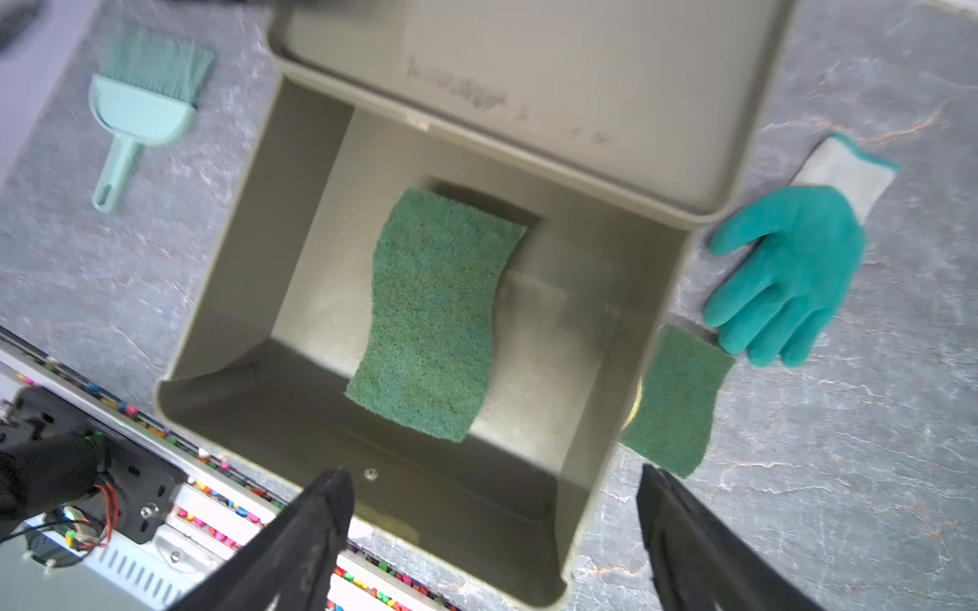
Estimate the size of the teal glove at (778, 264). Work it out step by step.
Physical span ≈ 16.5 cm
Opposite edges: (736, 354), (815, 186)
Span in the image = √((815 - 736)² + (354 - 186)²) = 186 px
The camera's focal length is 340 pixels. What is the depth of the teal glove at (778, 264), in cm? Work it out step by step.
Depth = focal length · physical span / span in the image = 340 · 16.5 / 186 = 30.2 cm
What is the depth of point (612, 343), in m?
0.184
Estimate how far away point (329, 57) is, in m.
0.144
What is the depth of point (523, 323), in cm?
19.3
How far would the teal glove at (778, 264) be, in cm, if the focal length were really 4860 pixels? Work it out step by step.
Depth = focal length · physical span / span in the image = 4860 · 16.5 / 186 = 431.1 cm
